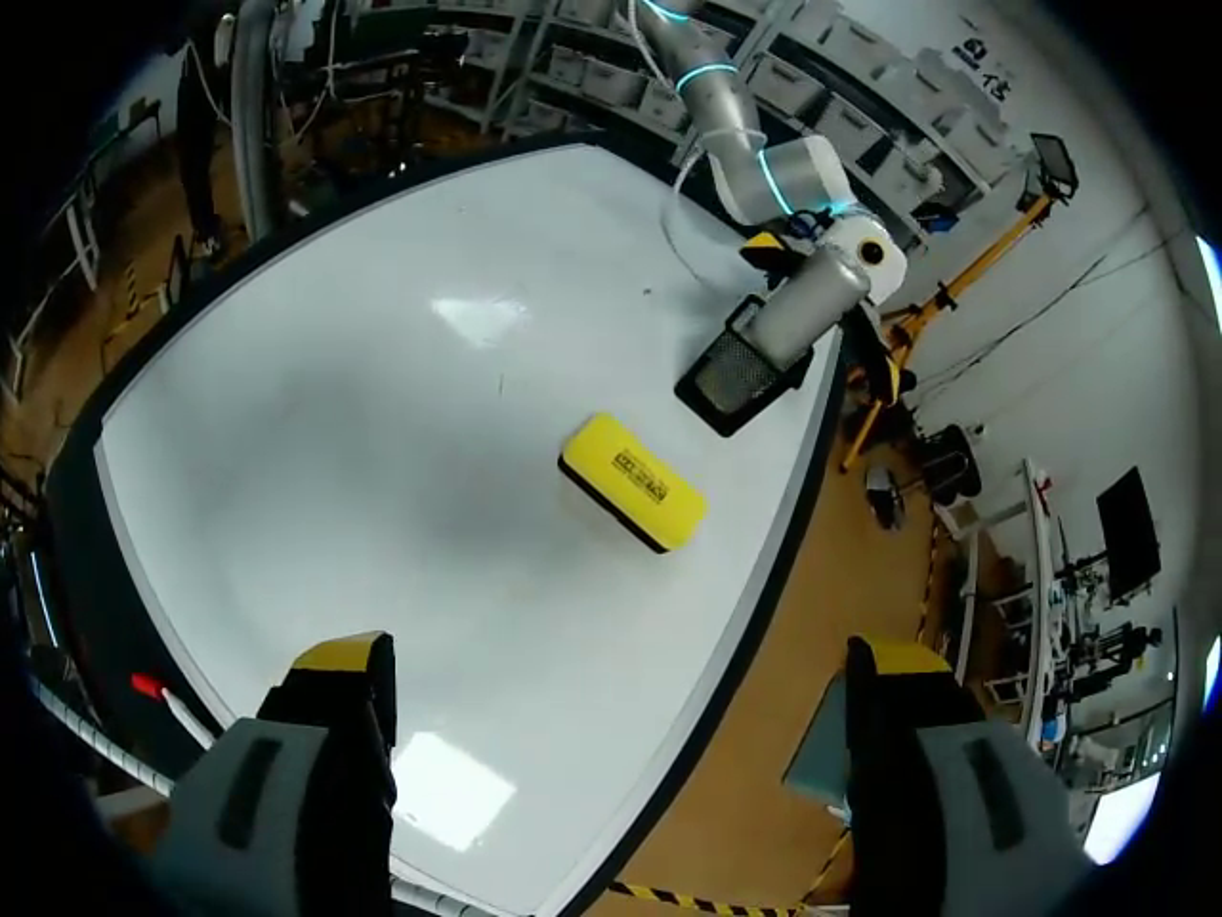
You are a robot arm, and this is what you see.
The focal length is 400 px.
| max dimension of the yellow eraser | 11.0 cm |
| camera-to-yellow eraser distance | 28.8 cm |
